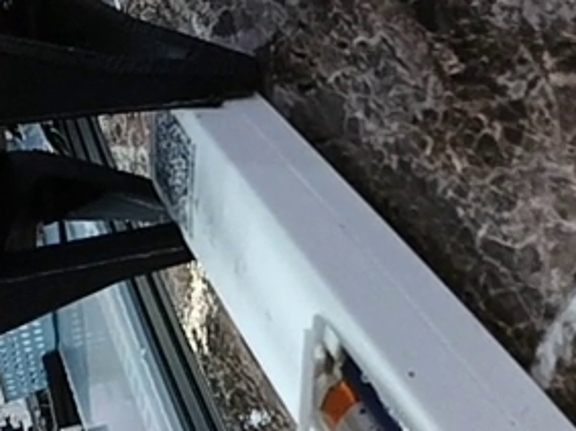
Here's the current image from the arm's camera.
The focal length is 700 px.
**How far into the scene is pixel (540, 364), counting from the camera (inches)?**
3.7

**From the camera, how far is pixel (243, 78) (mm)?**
145

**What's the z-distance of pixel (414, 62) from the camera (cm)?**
10.7

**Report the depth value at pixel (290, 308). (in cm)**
11.5

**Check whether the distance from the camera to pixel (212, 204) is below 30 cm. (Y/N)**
Y

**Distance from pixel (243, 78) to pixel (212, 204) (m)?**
0.028

